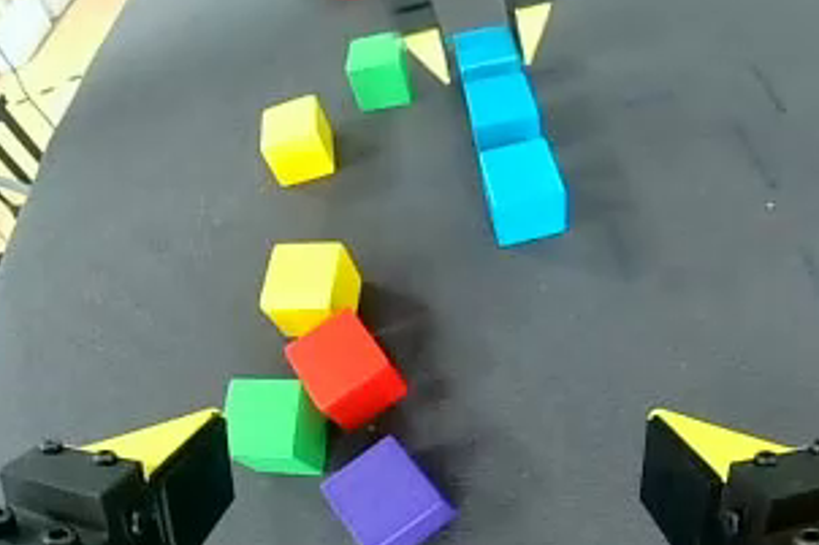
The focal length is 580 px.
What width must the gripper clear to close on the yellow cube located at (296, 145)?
0.035m
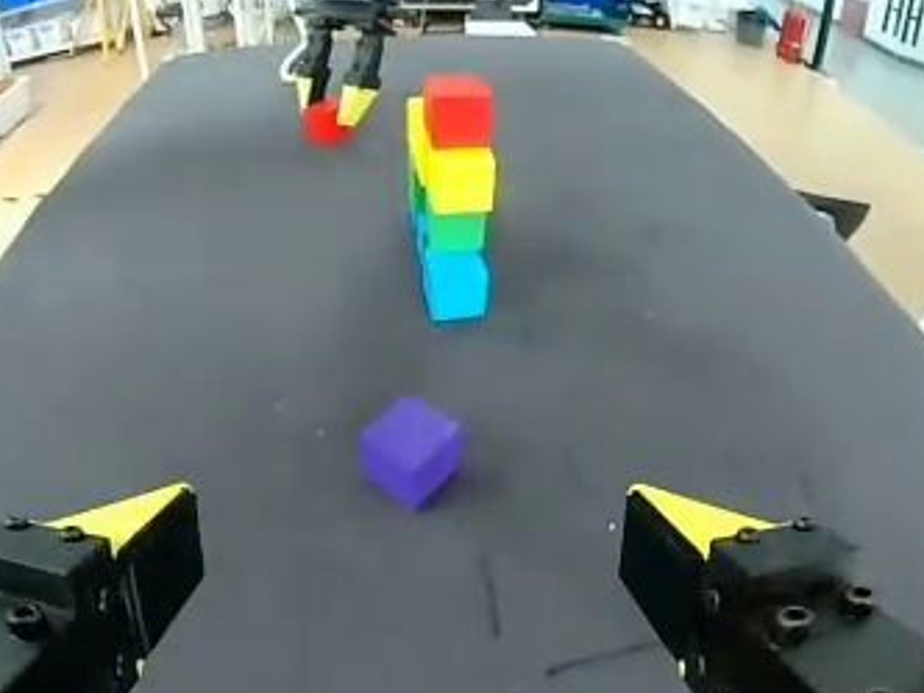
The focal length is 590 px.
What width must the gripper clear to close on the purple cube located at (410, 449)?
0.039m
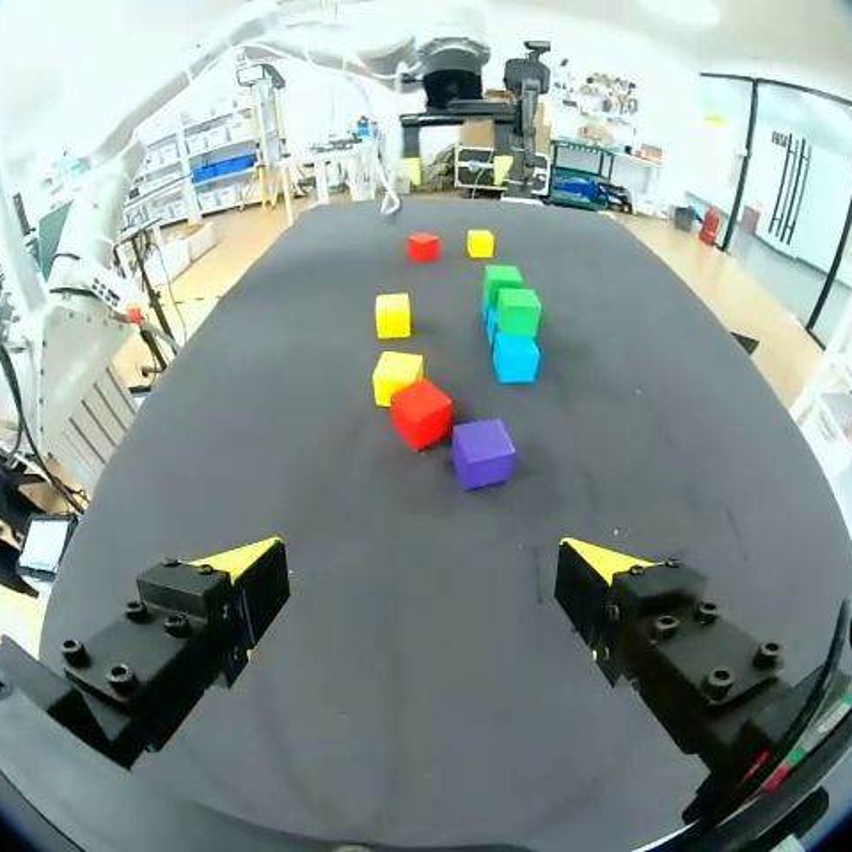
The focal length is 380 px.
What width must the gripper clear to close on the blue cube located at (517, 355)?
0.037m
